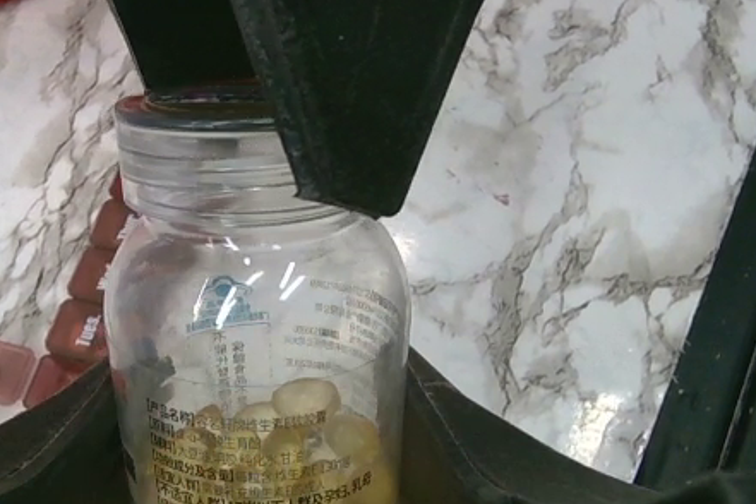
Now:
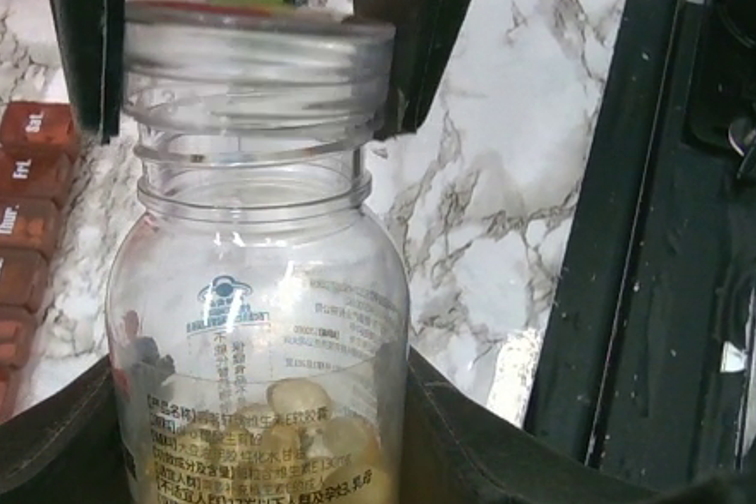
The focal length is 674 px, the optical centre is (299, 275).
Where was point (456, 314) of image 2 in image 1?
[565, 376]
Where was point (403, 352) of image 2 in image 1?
on the gripper
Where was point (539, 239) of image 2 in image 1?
[662, 308]
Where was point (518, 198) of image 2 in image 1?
[644, 262]
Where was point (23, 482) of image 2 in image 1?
on the gripper
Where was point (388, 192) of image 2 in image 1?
[507, 240]
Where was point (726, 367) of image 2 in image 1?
out of view
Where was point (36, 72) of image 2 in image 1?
hidden
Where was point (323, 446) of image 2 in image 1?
moved
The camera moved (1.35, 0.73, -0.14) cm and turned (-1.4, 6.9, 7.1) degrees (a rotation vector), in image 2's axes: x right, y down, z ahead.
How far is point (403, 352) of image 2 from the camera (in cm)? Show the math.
In image 1: it moves with the camera, so can't triangulate
Depth by eye ~ 11.2 cm
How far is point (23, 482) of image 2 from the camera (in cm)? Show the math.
In image 1: it moves with the camera, so can't triangulate
Depth by eye ~ 7.8 cm
